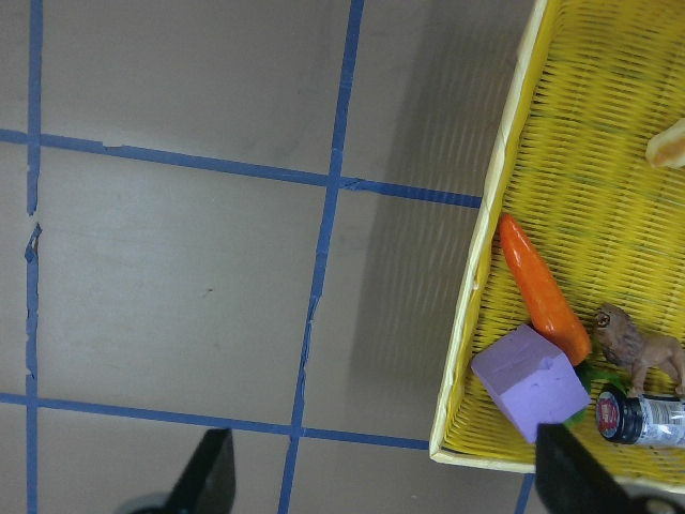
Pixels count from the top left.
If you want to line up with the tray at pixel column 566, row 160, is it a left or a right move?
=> right
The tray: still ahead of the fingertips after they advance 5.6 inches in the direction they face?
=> yes
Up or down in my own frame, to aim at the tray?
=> up
